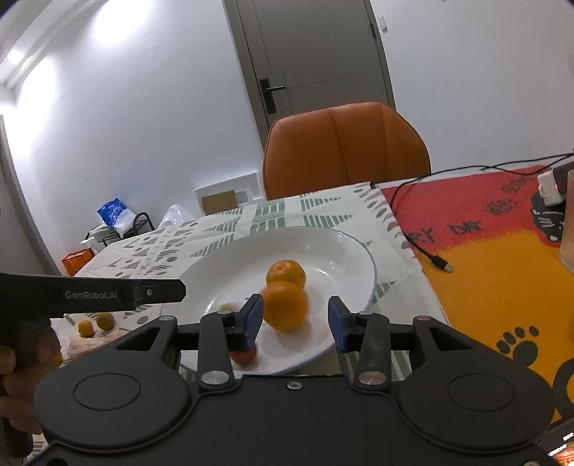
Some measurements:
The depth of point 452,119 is 89.2 cm.
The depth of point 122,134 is 154.0 cm.
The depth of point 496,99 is 57.6 cm.
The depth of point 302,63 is 136.8 cm.
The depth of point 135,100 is 143.2 cm.
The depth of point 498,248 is 24.7 cm.
